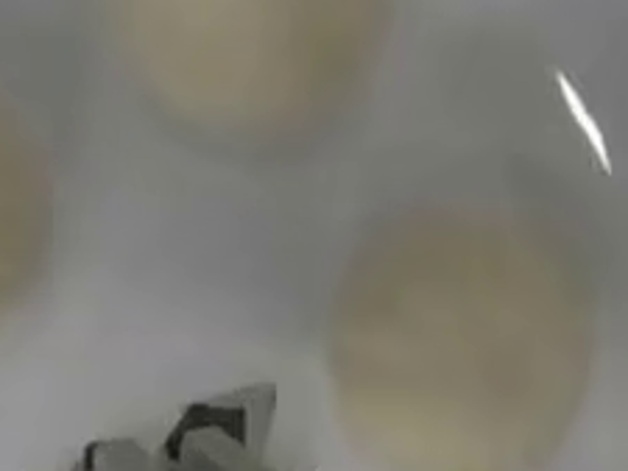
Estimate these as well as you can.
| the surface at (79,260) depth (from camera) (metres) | 0.261 |
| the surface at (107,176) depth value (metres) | 0.260 |
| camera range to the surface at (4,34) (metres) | 0.250 |
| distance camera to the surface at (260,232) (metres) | 0.270 |
